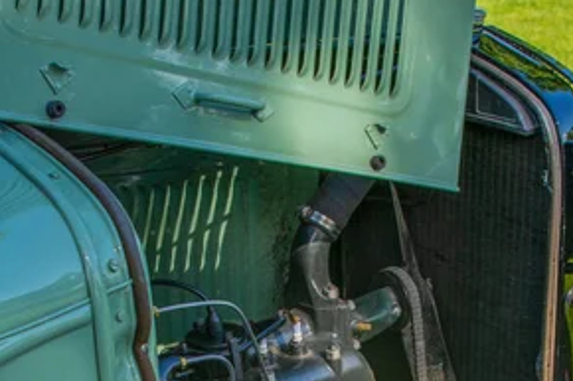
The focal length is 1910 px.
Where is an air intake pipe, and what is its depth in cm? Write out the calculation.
Location: (319, 251)
Endpoints: (317, 330), (332, 172)
Span in the image = √((332 - 317)² + (330 - 172)²) = 159 px
True span ≈ 19.0 cm
Depth = focal length · true span / span in the image = 1910 · 19.0 / 159 = 228.2 cm
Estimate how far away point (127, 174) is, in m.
2.241
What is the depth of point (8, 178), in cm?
179.0
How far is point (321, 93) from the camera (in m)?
2.113
